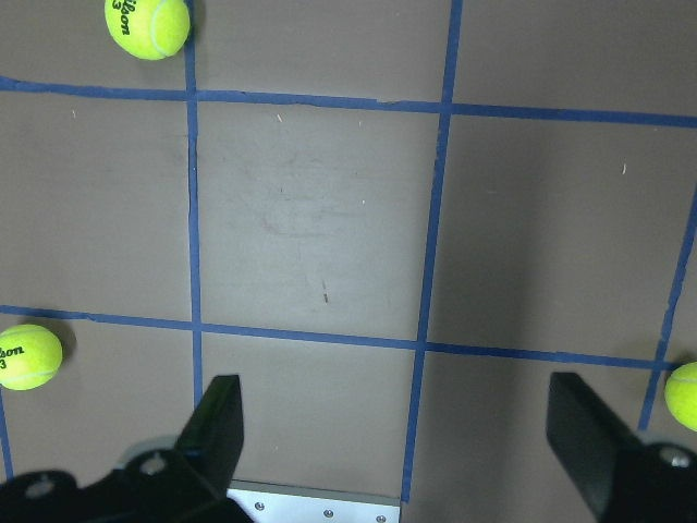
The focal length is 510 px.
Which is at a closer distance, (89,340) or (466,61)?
(466,61)

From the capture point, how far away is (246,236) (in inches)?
20.16

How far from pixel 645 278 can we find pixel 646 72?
190 millimetres

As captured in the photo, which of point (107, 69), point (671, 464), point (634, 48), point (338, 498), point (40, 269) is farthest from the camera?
point (338, 498)

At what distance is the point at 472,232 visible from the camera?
1.616 feet

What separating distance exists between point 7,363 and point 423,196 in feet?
1.44

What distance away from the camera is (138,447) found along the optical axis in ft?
1.93

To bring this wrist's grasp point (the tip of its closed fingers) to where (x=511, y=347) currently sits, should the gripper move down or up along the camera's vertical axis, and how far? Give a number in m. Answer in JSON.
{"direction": "down", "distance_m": 0.051}

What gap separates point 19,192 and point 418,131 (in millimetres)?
408

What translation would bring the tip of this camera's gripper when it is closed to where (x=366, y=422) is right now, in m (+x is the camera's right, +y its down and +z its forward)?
(-0.002, 0.140, 0.399)

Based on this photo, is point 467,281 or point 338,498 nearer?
point 467,281

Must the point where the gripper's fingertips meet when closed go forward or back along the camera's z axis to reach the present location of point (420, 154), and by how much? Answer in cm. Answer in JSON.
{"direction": "forward", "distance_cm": 31.7}

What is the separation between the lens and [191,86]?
18.74 inches

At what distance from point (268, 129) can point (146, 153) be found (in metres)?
0.12

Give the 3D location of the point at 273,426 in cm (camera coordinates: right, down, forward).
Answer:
(-9.3, 18.7, 56.9)

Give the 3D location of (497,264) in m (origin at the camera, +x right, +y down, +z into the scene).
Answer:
(0.137, 0.005, 0.499)

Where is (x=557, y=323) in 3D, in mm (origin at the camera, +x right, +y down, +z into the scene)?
(200, 64, 510)

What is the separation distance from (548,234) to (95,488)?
457 mm

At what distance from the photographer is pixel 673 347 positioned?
0.51m

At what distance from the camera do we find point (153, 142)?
493 millimetres

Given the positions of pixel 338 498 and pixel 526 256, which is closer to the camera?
pixel 526 256

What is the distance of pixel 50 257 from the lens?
535 millimetres

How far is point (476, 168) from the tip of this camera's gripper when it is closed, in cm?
35.4

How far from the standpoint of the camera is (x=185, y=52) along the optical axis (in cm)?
46.8

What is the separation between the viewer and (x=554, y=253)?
49.2 centimetres

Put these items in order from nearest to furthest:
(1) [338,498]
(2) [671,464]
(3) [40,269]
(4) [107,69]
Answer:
(2) [671,464] → (4) [107,69] → (3) [40,269] → (1) [338,498]

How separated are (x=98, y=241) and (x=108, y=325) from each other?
0.09 m
